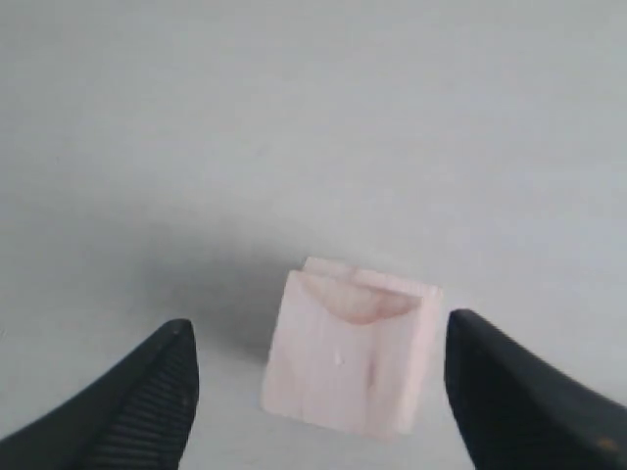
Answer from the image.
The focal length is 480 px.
Please report the distance between the lens and the spot at pixel column 542, row 156. (in mm) Tell me briefly. -> 335 millimetres.
whats closer to the camera the spot at pixel column 522, row 415 or the spot at pixel column 345, row 100
Answer in a sentence. -> The spot at pixel column 522, row 415 sits closer.
Please report the distance between the lens and the spot at pixel column 556, row 104. (in mm) Answer in a sentence. -> It's 338 millimetres away.
Tell me the distance from the viewpoint to the spot at pixel column 151, row 243. (in mm) Answer in a sentence. -> The depth is 376 millimetres.
